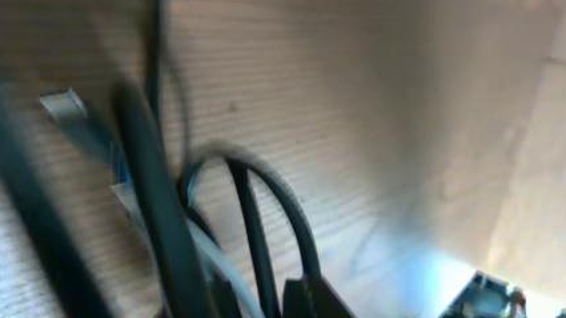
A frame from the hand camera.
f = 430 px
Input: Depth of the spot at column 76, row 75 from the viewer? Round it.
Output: About 12 cm
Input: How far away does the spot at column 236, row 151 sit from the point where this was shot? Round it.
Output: About 19 cm
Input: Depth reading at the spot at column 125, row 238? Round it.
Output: About 16 cm
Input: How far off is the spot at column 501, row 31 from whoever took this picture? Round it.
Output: About 47 cm
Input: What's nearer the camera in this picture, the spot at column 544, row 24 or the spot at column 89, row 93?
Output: The spot at column 89, row 93
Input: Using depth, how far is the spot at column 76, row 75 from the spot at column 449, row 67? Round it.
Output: About 32 cm
